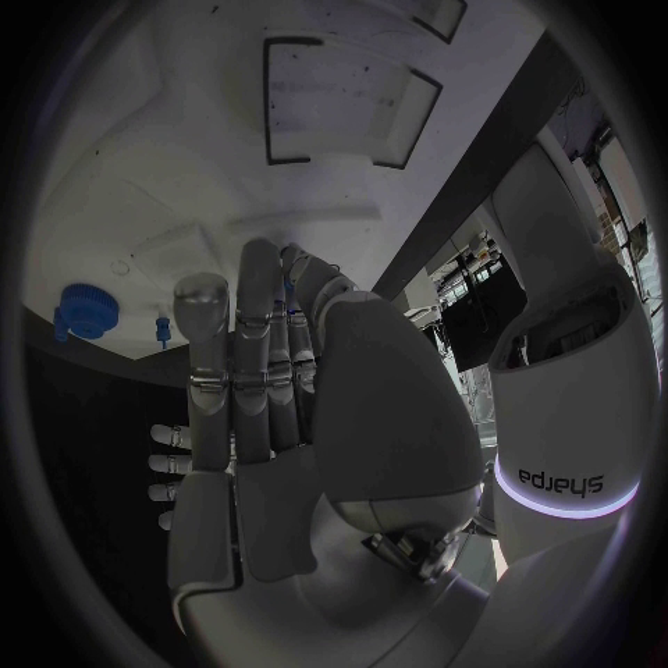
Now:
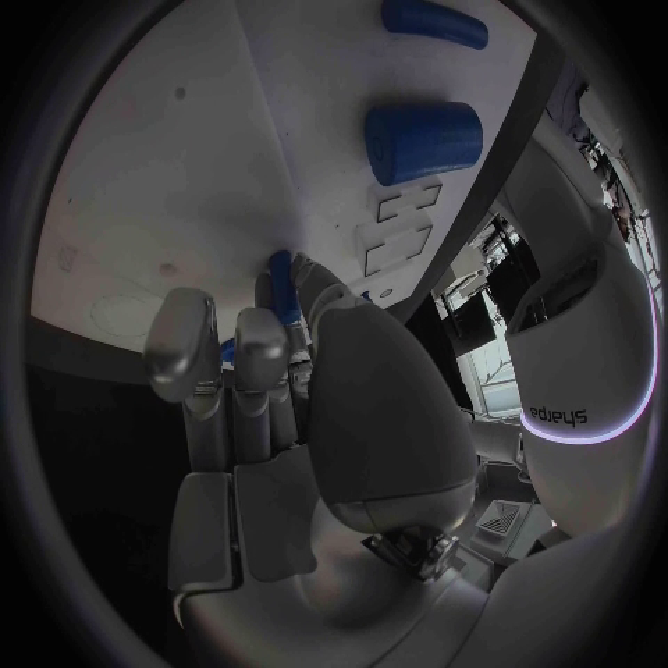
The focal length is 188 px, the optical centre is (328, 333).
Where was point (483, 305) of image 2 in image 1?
[433, 341]
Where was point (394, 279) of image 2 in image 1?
[344, 245]
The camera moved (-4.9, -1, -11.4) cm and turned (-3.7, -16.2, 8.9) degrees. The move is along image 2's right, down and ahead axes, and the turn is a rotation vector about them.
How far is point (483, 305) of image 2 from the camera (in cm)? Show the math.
Match in image 1: (433, 341)
Lens distortion: too large to triangulate
Depth ≈ 119.0 cm
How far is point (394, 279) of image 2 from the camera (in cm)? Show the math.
Match in image 1: (344, 245)
Lens distortion: too large to triangulate
Depth ≈ 24.9 cm
